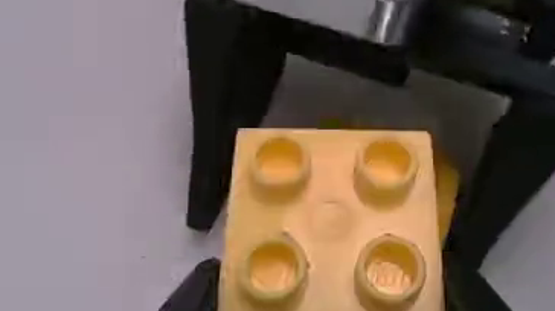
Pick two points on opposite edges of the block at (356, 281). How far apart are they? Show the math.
True size ≈ 3.2 cm
Endpoints: (220, 281), (441, 281)
Apparent size = 441 - 220 = 221 px
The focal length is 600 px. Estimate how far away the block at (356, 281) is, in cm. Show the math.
Distance = focal length × true size / apparent size = 600 × 3.2 / 221 = 8.7 cm
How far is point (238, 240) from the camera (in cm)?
8.9
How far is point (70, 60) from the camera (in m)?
0.255
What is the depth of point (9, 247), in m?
0.205
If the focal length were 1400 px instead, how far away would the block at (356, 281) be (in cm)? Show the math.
Distance = focal length × true size / apparent size = 1400 × 3.2 / 221 = 20.3 cm
